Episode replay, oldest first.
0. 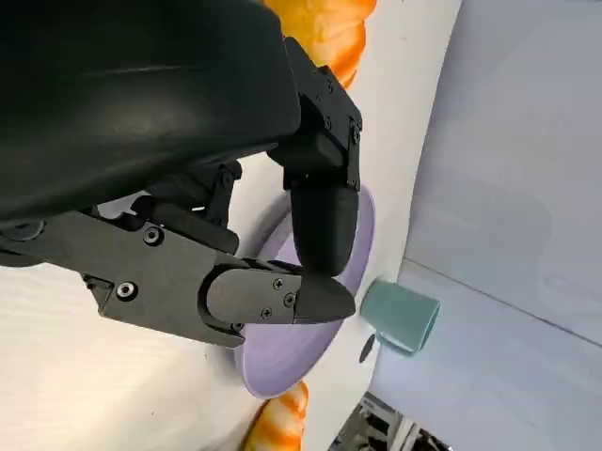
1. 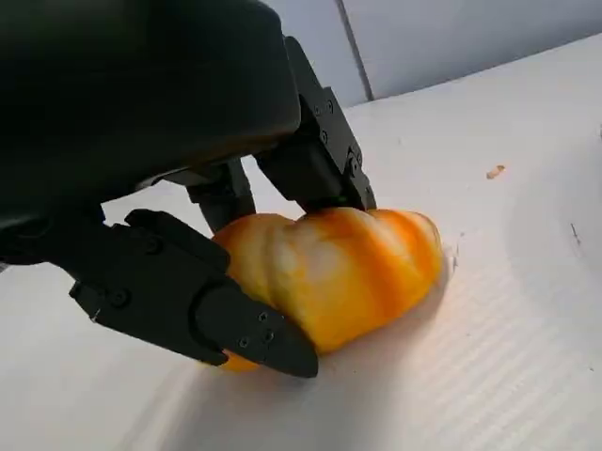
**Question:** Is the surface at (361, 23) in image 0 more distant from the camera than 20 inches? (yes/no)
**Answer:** no

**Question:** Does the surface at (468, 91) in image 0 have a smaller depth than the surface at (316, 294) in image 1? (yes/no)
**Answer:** no

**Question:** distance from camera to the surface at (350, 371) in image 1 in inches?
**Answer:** 5.6 inches

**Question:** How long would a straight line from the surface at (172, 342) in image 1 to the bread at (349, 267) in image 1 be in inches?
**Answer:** 2.7 inches

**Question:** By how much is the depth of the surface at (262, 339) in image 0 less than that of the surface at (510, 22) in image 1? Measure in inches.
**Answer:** 3.0 inches

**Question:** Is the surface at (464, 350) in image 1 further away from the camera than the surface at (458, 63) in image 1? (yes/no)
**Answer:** no

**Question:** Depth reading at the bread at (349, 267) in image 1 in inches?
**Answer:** 5.3 inches

